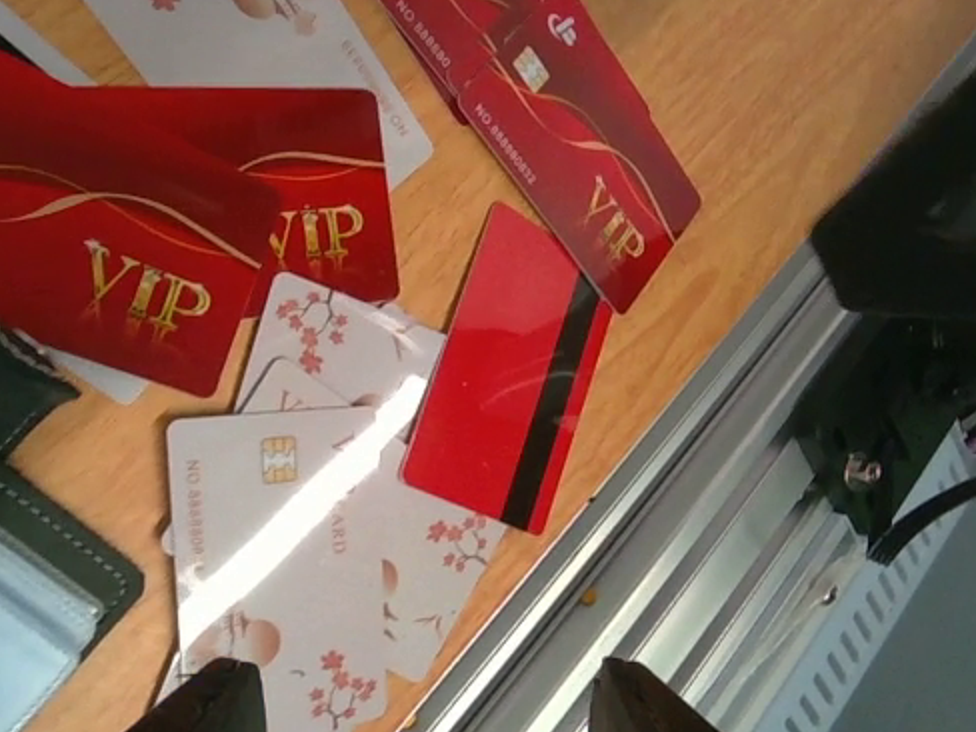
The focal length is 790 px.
To widen the gap between the thin bright red card at column 555, row 105 and the top white VIP card at column 221, row 19 by moving only the thin bright red card at column 555, row 105, should it be shoved left or right in the image? Format: JSON
Answer: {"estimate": "right"}
Starting at the top white VIP card at column 221, row 19 in the picture, which direction, left or right, leads horizontally to the thin bright red card at column 555, row 105? Format: JSON
Answer: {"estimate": "right"}
